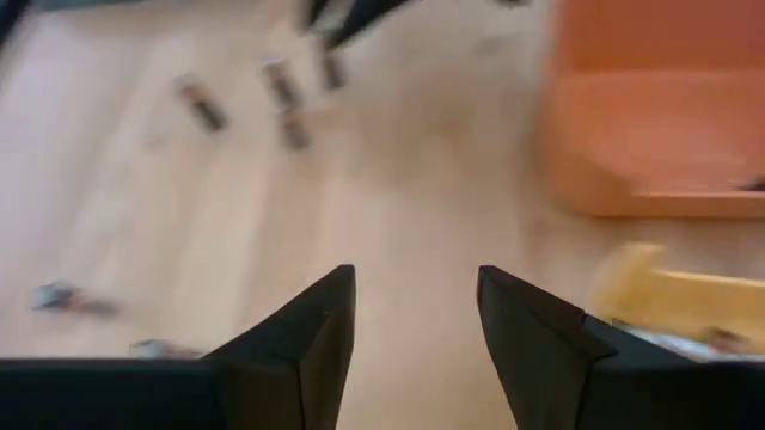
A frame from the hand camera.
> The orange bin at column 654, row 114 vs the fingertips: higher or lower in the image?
higher
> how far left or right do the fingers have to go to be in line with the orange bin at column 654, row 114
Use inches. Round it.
right: 7 inches
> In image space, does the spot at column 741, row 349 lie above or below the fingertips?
below
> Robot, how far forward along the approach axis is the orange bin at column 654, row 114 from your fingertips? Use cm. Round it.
19 centimeters
